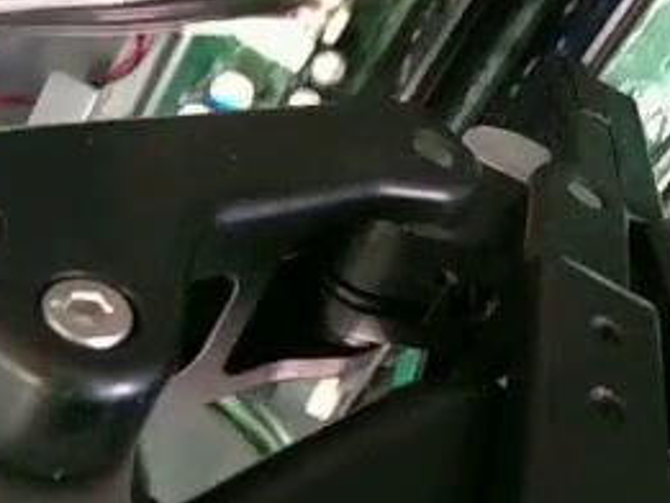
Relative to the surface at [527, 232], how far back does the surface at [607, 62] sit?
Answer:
About 0.07m.
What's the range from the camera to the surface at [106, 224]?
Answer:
Maybe 0.09m.
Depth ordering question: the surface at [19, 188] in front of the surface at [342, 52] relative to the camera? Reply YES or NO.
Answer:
YES.
